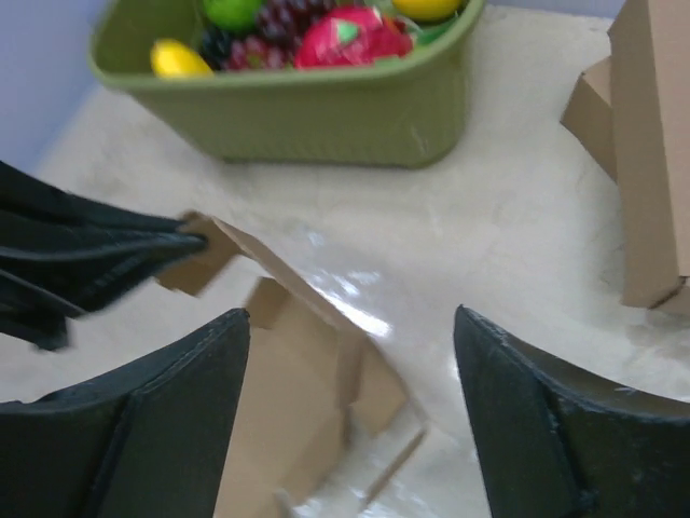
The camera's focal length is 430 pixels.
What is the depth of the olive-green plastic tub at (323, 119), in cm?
38.8
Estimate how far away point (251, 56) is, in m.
0.497
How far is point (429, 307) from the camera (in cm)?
40.0
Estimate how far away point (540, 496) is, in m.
0.080
